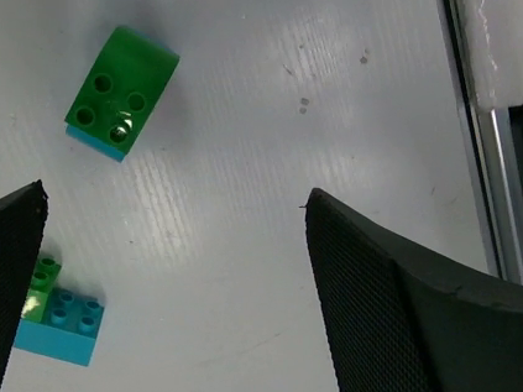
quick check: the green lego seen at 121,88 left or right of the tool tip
left
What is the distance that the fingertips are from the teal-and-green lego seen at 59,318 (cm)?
15.7
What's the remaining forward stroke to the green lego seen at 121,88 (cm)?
6.8
